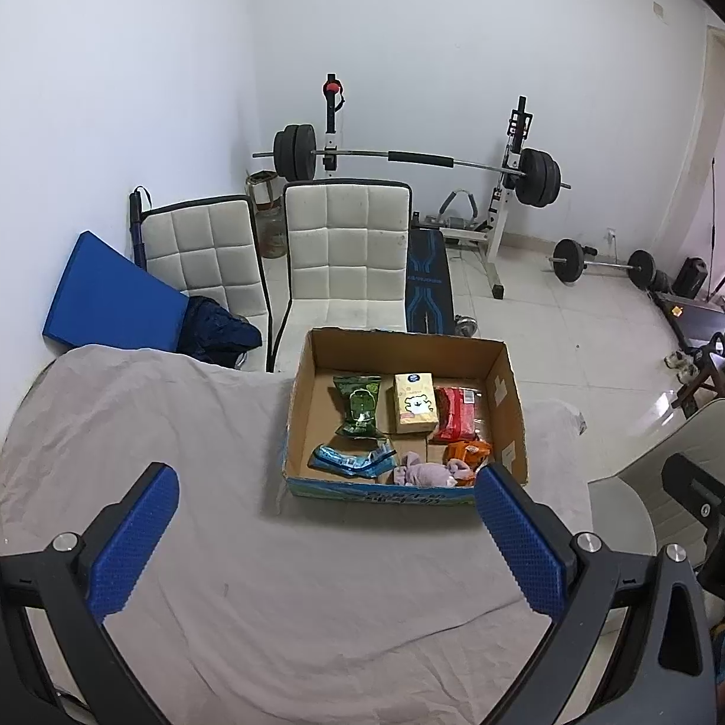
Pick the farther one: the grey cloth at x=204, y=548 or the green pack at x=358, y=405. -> the green pack
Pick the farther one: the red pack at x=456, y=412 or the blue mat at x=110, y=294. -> the blue mat
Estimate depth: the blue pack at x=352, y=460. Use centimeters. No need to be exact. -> 53 centimeters
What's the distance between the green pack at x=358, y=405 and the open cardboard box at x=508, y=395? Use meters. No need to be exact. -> 0.25 meters
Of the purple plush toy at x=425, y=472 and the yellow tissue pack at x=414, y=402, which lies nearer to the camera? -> the purple plush toy
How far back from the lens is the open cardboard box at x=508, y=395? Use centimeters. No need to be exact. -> 52 centimeters
